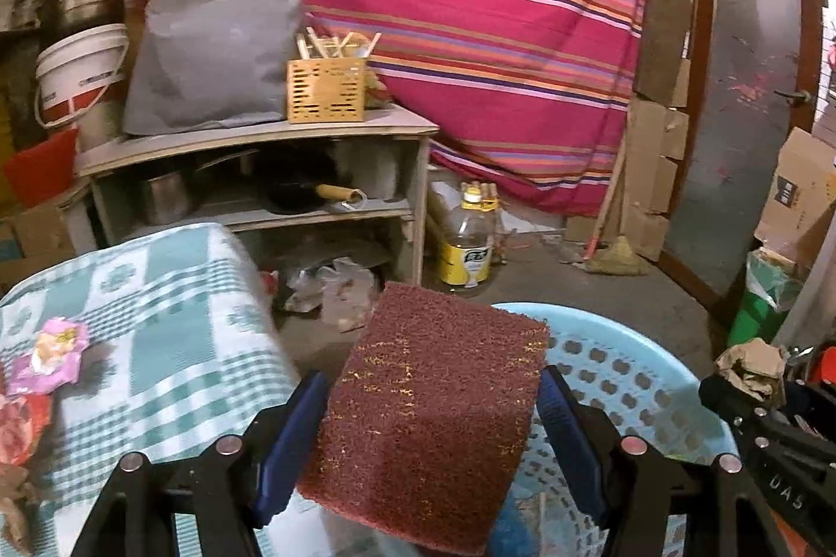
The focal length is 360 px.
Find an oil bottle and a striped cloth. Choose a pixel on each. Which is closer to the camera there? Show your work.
Oil bottle: at (464, 265), depth ≈ 107.2 cm
Striped cloth: at (506, 15), depth ≈ 88.4 cm
Compare the depths: 88.4 < 107.2
Closer: striped cloth
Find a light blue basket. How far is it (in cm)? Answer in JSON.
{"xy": [621, 373], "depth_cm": 26.9}
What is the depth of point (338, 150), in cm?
83.4
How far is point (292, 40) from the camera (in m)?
0.58
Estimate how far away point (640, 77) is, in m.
1.20
